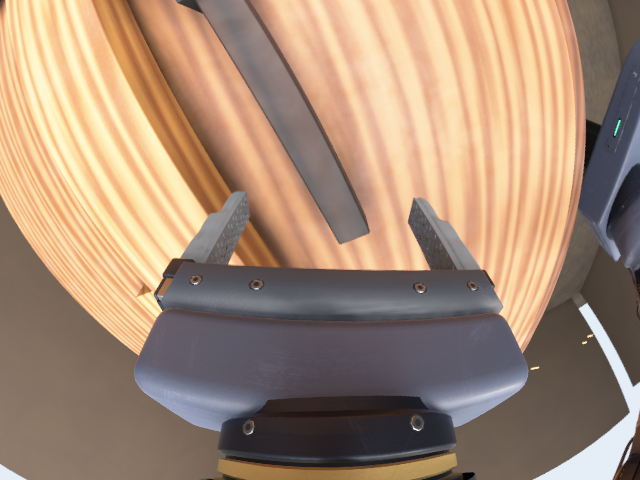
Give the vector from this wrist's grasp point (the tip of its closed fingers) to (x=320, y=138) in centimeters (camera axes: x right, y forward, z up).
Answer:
(-0.7, 0.1, 4.9)

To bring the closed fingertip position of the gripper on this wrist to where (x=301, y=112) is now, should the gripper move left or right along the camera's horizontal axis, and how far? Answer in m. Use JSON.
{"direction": "left", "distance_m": 0.019}

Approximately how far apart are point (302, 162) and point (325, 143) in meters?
0.022

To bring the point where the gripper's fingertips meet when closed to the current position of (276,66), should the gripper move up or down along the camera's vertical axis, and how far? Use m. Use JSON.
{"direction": "up", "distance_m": 0.092}

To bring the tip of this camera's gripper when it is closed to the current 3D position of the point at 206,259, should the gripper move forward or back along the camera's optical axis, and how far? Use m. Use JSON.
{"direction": "back", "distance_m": 0.062}

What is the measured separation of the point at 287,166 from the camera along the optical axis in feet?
0.718

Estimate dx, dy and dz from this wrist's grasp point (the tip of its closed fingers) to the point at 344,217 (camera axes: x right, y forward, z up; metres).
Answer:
(0.013, 0.039, -0.004)

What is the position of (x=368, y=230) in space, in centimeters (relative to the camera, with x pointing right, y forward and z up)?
(4.2, 20.9, 0.8)

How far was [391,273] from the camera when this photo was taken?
0.078 meters

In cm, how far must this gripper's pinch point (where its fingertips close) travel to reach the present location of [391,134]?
9.7

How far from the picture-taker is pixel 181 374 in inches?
1.79

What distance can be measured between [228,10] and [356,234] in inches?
8.02

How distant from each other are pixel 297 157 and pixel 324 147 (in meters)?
0.021

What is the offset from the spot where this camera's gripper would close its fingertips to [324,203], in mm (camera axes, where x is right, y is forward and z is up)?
(-3, 32, 6)

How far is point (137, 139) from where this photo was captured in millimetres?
130

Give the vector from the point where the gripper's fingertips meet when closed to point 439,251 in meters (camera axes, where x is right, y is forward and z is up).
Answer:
(0.055, -0.045, -0.028)

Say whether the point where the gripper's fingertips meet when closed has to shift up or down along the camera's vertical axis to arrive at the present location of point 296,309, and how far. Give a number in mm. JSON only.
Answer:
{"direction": "down", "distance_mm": 41}

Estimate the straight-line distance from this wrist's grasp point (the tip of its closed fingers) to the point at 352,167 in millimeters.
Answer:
75

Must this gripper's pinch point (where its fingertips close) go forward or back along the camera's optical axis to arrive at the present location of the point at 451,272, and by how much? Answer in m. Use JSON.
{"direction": "back", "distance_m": 0.084}

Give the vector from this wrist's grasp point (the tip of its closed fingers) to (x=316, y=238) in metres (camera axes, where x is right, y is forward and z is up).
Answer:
(-0.011, 0.104, -0.021)
